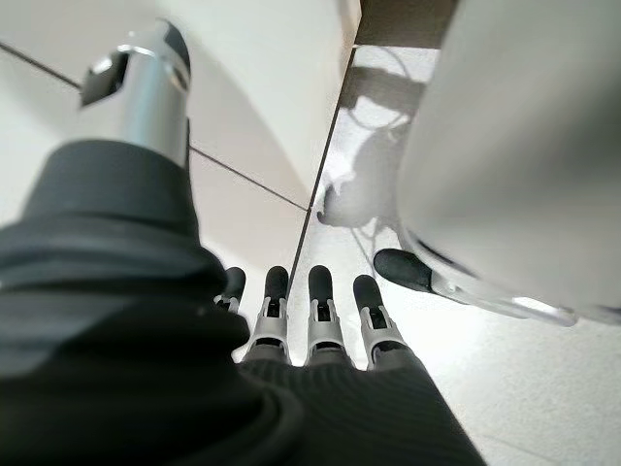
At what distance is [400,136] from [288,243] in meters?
0.333

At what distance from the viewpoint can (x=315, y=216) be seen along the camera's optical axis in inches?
26.30

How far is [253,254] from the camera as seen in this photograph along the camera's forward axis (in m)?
0.419

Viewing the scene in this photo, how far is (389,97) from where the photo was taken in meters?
0.655

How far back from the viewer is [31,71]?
154 millimetres

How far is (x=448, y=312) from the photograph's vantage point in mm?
590

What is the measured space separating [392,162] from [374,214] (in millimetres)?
114

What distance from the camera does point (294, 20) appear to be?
0.382 meters

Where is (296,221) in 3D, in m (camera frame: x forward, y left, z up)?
(0.547, -0.012, -0.012)

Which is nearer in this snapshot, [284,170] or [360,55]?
[284,170]

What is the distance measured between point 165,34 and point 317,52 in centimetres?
44.0

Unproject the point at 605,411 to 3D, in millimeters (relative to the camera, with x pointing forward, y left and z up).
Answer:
(515, -528, -328)

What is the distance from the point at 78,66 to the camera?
6.80 inches

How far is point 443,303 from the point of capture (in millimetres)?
594

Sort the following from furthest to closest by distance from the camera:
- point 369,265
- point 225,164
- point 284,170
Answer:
point 369,265
point 284,170
point 225,164

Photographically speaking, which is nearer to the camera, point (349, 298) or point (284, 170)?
point (284, 170)

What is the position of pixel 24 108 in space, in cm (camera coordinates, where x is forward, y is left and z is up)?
(15.5, 13.2, 5.3)

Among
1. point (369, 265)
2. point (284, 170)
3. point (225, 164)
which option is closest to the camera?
point (225, 164)

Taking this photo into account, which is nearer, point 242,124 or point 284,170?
point 242,124

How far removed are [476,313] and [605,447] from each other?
0.913ft

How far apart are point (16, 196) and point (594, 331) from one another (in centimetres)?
78.6

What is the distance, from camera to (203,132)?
27.4 centimetres

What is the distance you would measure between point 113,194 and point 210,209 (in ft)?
0.854
